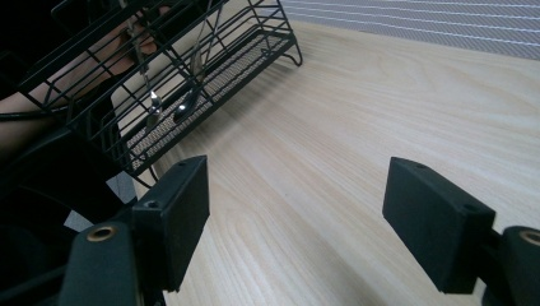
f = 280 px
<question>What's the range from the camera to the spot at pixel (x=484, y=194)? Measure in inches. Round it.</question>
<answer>Depth: 5in.</answer>
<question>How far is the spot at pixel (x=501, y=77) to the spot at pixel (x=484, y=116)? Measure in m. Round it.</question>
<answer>It's about 0.03m.</answer>
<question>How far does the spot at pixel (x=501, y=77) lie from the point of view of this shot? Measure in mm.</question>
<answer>Approximately 173mm.</answer>
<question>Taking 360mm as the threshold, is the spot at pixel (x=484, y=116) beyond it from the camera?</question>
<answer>no</answer>
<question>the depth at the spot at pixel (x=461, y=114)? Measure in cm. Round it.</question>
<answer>I'd say 17cm.</answer>
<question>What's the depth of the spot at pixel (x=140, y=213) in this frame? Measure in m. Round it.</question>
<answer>I'd say 0.06m.</answer>
